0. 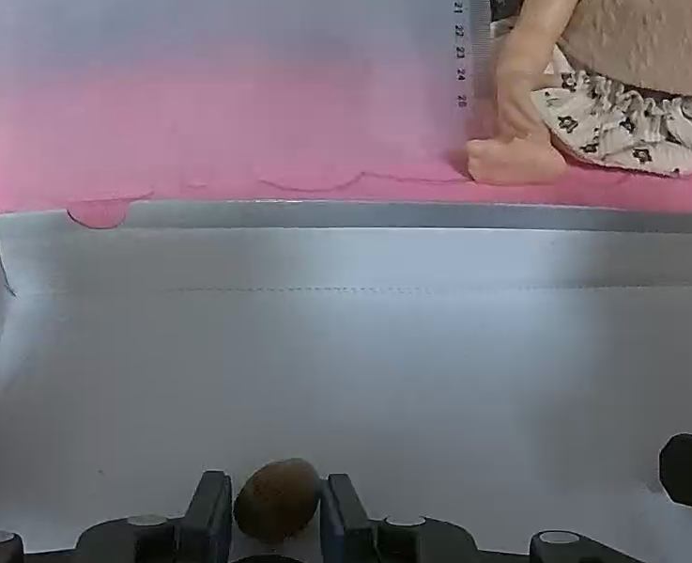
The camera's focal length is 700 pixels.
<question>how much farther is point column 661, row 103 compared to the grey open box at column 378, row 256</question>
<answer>About 101 millimetres</answer>
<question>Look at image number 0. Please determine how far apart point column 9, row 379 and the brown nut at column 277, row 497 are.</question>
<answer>About 91 millimetres</answer>
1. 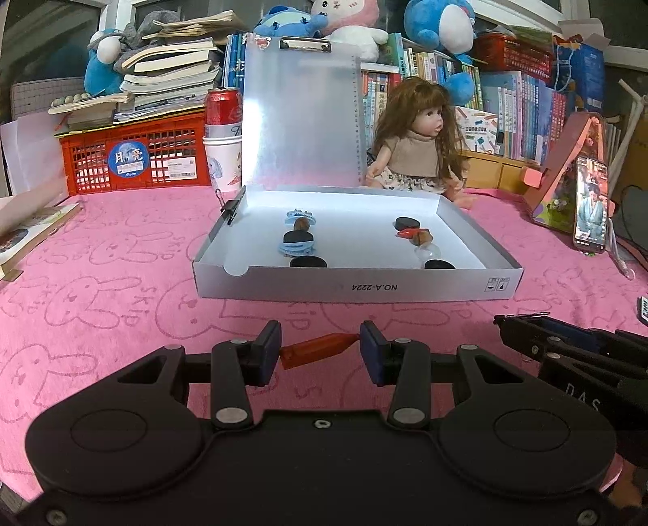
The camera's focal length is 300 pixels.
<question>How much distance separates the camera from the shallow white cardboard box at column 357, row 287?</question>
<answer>About 242 millimetres</answer>
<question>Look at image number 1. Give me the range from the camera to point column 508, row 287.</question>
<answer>About 254 millimetres</answer>
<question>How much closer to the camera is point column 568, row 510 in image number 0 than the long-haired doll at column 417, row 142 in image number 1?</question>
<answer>324 millimetres</answer>
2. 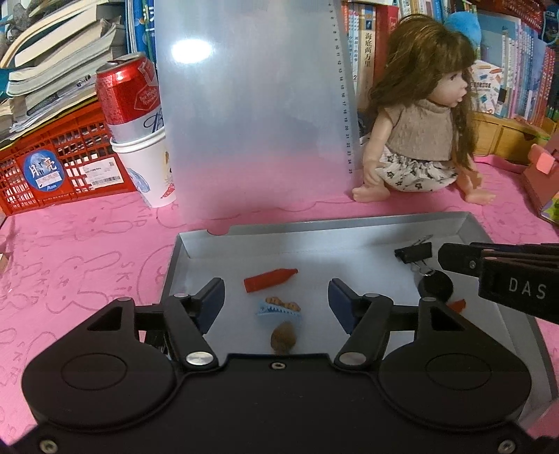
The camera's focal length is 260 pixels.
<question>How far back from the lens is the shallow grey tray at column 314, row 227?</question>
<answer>About 230 millimetres</answer>
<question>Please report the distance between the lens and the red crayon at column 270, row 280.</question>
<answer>About 213 millimetres</answer>
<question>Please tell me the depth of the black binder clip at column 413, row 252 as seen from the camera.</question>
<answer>About 218 millimetres</answer>
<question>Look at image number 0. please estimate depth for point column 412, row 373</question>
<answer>About 211 millimetres</answer>
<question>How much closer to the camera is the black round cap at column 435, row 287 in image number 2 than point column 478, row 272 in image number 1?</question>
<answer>47 millimetres</answer>
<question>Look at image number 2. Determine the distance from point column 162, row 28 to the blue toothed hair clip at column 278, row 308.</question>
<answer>About 306 millimetres</answer>
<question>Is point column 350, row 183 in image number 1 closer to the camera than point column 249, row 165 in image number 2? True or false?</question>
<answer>False</answer>
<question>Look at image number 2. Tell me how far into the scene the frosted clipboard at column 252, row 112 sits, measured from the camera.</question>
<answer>About 274 millimetres</answer>
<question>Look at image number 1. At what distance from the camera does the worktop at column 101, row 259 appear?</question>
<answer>About 287 millimetres</answer>
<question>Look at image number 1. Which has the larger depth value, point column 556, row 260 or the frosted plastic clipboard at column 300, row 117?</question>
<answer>The frosted plastic clipboard at column 300, row 117</answer>
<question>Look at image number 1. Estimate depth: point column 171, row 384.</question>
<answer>About 68 millimetres</answer>
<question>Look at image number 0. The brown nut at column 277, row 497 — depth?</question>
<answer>About 162 millimetres</answer>
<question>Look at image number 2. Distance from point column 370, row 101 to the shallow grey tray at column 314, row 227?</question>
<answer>About 192 millimetres</answer>
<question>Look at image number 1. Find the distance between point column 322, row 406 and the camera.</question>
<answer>About 164 millimetres</answer>
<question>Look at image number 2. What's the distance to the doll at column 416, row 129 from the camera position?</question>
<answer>About 282 millimetres</answer>
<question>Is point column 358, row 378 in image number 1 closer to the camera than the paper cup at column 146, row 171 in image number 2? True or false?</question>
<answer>True</answer>
